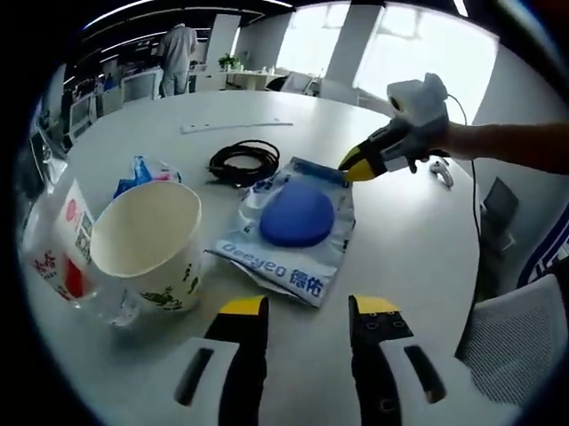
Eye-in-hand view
Q1. Give me the depth of the spot at x=407, y=222. Use millimeters. No need to be exact.
A1. 275 millimeters or so.

Q2. what is distance of the thin white strip at x=236, y=126 to the camera
Use millimeters. No need to be exact.
A2. Somewhere near 380 millimeters.

Q3. What's the camera's distance to the spot at x=440, y=98, in millimeters? No need to be exact.
A3. About 144 millimeters from the camera.

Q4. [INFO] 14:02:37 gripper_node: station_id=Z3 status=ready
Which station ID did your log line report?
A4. Station Z3

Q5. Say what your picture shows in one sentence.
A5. It shows a white office table with a cup, a cable and a packet with a blue object on it, as a second gripper touches the packet from the right.

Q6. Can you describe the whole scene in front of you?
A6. I'm looking through a fisheye lens at a white table in a bright office, with a paper cup, a clear bottle, a coiled black cable and a blue object resting on a silvery packet. My two yellow-tipped fingers are at the bottom of the view, and an arm reaches in from the right with another yellow-tipped gripper. A person stands in the background on the left, and large windows let in light.

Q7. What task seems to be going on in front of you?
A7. Two yellow-tipped grippers seem to be handling a packet on the table.

